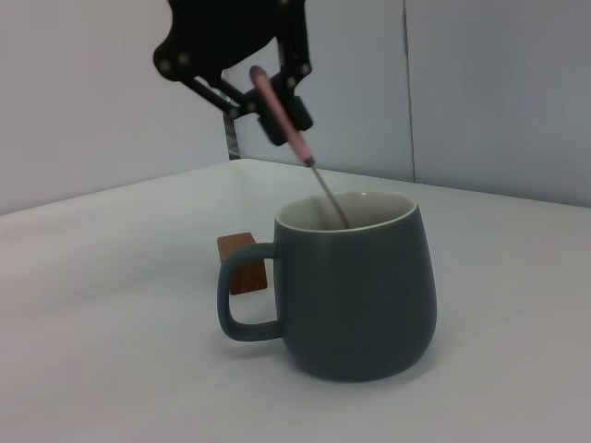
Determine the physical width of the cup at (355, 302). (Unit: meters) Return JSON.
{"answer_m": 0.118}
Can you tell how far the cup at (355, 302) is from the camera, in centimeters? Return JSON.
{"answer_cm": 28.2}
